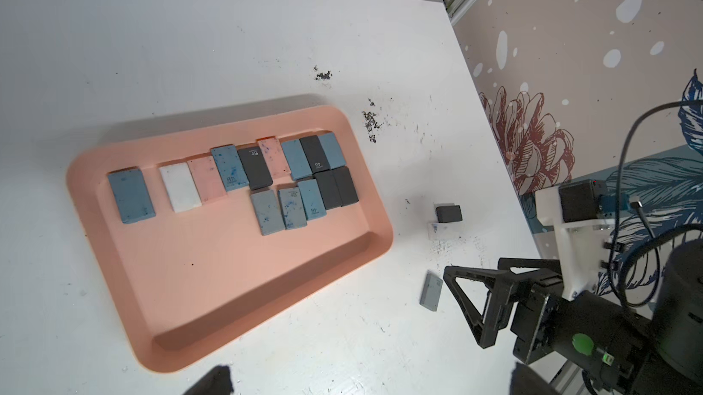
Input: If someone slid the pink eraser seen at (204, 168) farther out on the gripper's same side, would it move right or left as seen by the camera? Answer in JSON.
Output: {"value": "left"}
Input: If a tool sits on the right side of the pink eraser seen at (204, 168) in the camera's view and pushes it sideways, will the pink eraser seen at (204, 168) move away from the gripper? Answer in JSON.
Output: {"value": "yes"}
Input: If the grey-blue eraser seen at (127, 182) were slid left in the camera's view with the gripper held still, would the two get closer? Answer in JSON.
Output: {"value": "no"}
